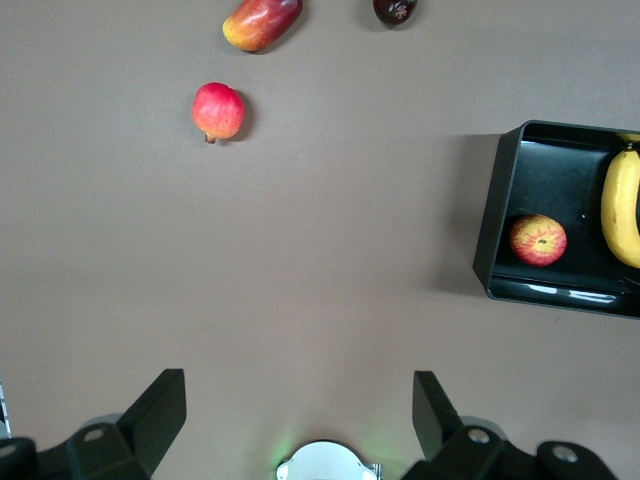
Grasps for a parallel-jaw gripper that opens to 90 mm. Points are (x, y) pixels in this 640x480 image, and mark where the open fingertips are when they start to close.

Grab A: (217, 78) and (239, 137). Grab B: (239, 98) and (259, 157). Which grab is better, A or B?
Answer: A

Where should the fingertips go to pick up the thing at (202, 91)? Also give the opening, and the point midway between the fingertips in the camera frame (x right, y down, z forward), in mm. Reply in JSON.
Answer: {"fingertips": [[211, 81], [234, 139]], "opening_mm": 90, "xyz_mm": [-149, -200, 578]}

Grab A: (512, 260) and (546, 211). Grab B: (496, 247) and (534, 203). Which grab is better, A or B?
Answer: A

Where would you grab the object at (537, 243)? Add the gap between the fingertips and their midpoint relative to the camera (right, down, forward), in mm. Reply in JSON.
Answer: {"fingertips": [[518, 264], [548, 210]], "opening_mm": 90, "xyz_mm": [314, -10, 577]}

